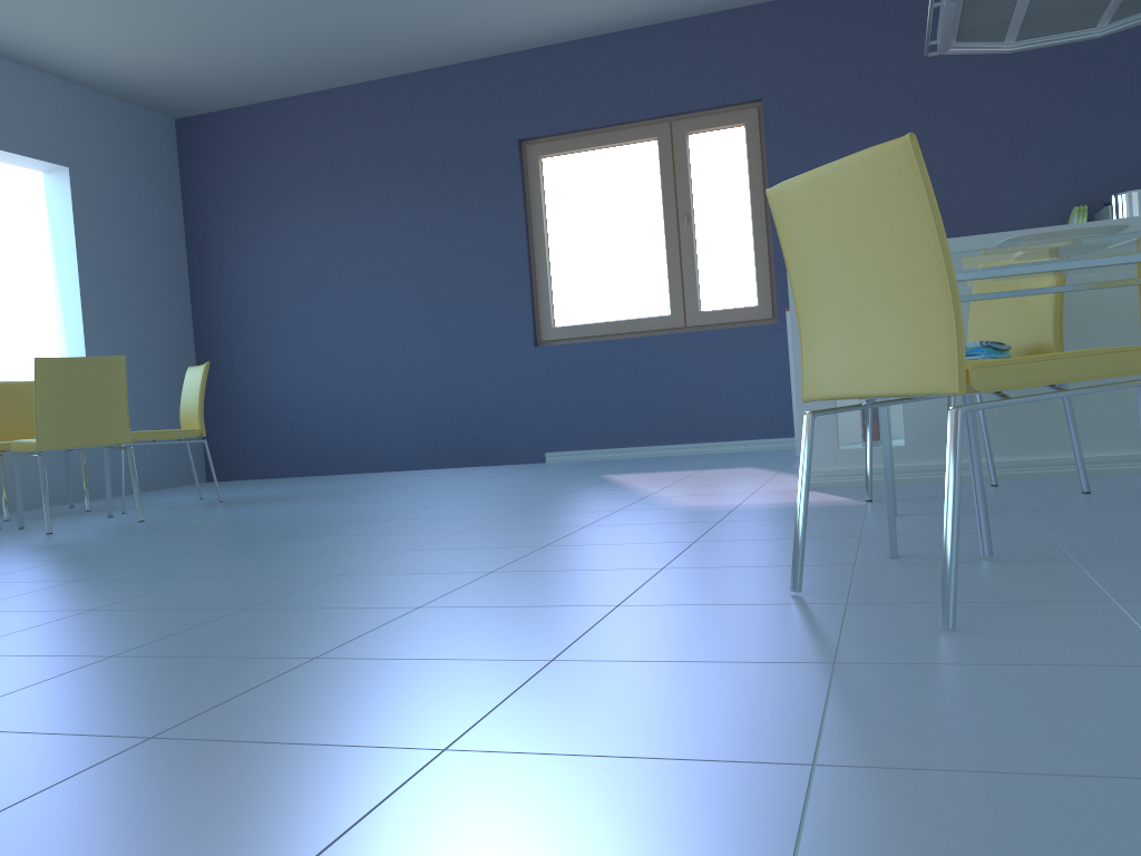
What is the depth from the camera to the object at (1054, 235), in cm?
194.6
